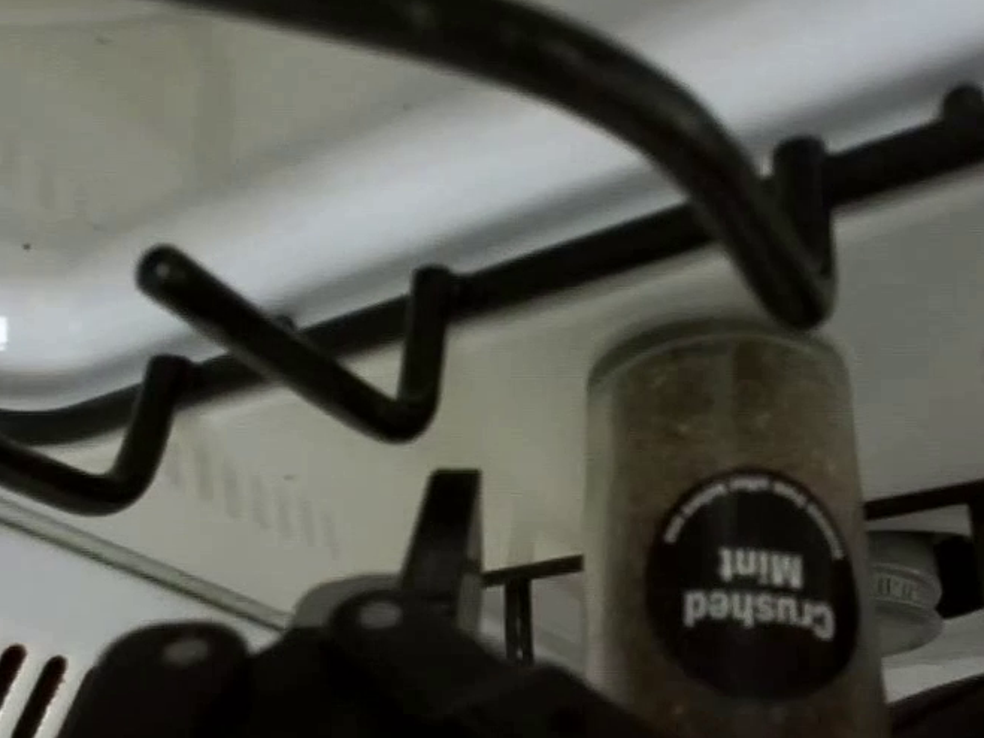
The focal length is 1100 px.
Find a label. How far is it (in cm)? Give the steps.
Pixel: (748, 560)
Endpoints: (752, 469), (752, 696)
Size in pixels = 696 - 469 = 227 px
True size ≈ 3.0 cm
Distance from the camera = focal length * true size / size in pixels = 1100 * 3.0 / 227 = 14.5 cm
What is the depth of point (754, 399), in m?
0.155
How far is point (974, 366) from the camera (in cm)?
17.9
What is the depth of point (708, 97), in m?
0.148
